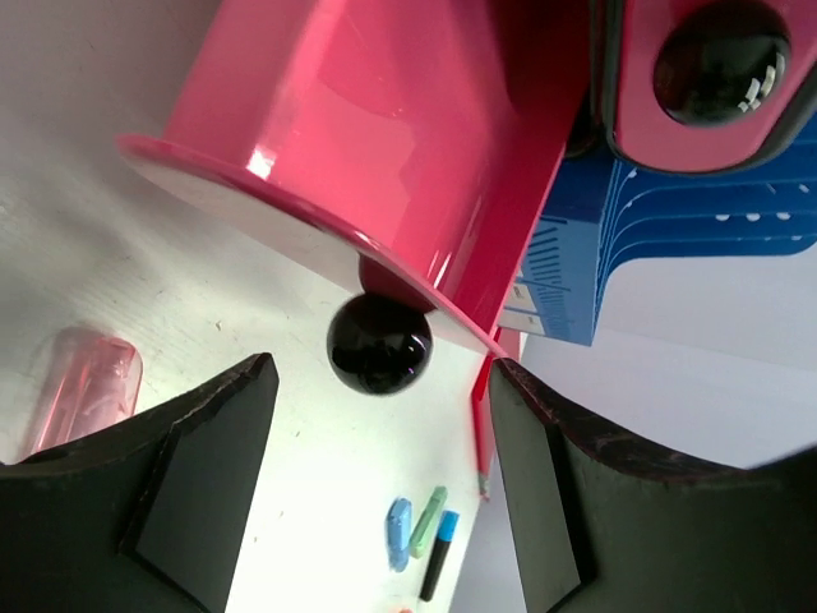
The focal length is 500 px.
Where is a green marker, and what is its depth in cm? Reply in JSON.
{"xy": [424, 533], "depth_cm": 52.4}
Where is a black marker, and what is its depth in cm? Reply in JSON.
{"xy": [449, 520], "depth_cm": 61.8}
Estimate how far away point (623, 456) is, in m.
0.075
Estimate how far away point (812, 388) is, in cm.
86.5
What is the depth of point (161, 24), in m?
0.150
